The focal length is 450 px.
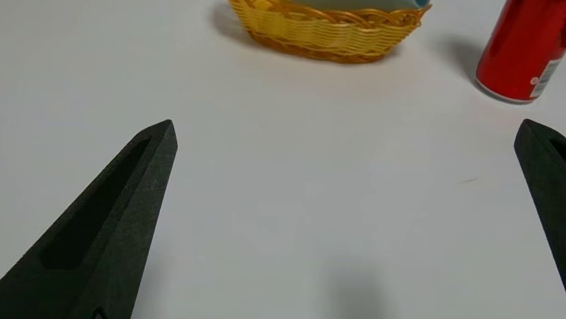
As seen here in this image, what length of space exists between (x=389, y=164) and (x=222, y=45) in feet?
0.615

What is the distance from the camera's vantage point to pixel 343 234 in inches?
9.42

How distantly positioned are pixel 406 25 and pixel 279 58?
0.353 feet

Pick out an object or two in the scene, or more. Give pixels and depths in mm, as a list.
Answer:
- basket [309, 30]: 346 mm

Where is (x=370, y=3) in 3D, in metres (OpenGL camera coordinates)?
(0.068, 0.121, -0.340)

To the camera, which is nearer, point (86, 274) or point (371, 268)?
point (86, 274)

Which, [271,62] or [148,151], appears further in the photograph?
[271,62]

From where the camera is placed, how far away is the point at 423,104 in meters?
0.344

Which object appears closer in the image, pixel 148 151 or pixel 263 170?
pixel 148 151

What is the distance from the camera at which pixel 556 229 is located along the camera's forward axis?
96 millimetres

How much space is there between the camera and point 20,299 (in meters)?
0.069

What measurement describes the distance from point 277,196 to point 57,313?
19.3cm

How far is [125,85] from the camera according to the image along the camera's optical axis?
32.9 centimetres

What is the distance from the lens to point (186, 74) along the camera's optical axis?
348mm

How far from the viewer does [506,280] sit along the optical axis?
0.224 meters

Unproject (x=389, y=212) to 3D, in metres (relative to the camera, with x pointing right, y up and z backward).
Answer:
(0.062, -0.030, -0.255)

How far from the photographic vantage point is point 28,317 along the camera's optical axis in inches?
2.60

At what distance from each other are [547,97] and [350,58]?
0.174 meters
